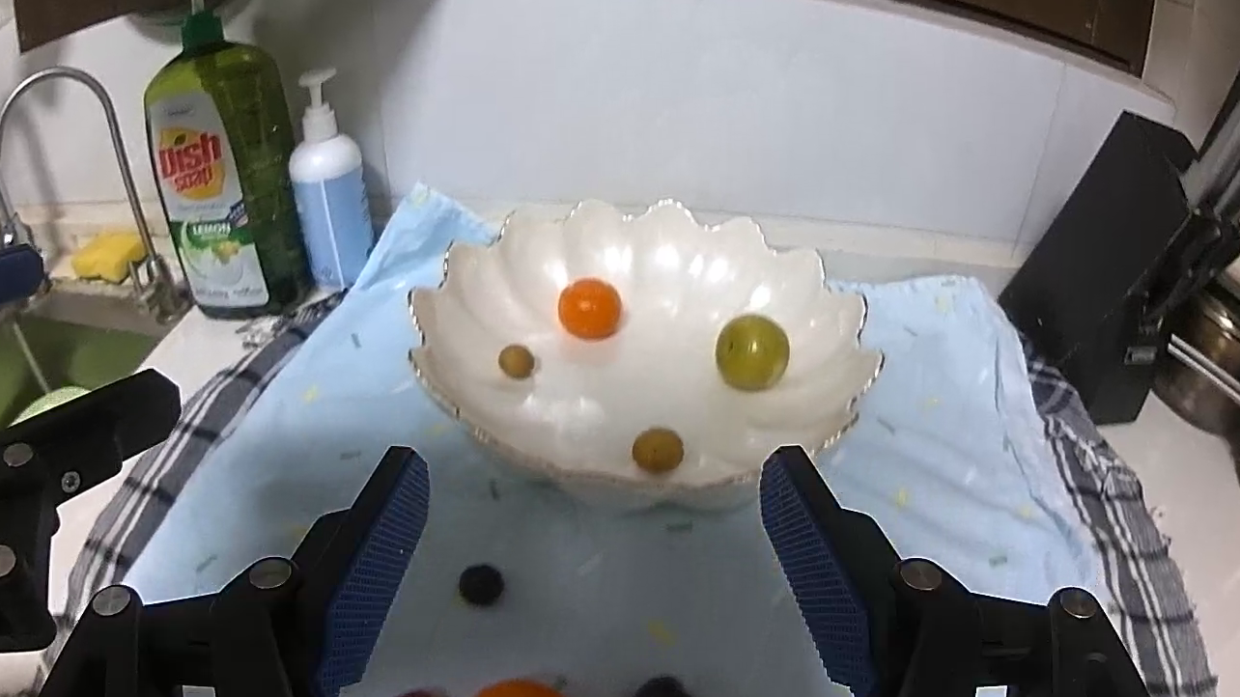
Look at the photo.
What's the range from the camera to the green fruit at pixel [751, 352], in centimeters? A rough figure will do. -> Somewhere near 36 centimeters.
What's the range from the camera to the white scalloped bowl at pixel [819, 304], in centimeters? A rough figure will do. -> Somewhere near 39 centimeters.
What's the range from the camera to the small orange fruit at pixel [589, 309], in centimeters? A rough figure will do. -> Somewhere near 41 centimeters.
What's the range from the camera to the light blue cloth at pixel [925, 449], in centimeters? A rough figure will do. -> Somewhere near 34 centimeters.
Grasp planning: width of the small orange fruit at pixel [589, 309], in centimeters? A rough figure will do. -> Just about 5 centimeters.
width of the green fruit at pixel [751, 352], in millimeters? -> Around 47 millimeters, I'd say.
